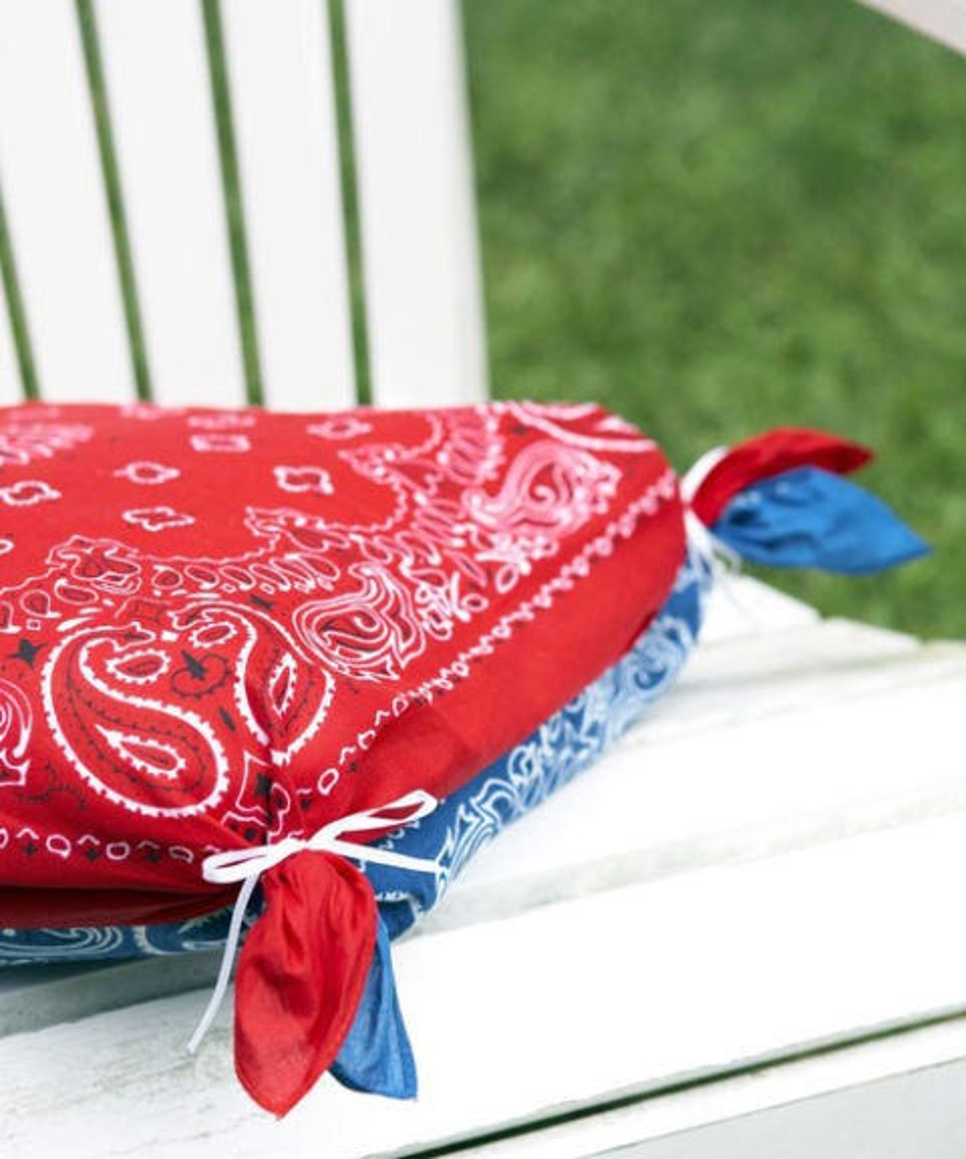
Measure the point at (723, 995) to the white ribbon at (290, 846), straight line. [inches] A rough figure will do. approximately 8 in
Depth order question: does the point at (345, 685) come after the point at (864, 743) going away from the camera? no
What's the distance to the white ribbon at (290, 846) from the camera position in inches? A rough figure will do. approximately 37 in
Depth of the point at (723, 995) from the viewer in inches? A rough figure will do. approximately 40 in
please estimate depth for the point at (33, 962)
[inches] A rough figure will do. approximately 41 in
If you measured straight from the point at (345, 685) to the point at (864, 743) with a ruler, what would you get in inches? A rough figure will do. approximately 13 in
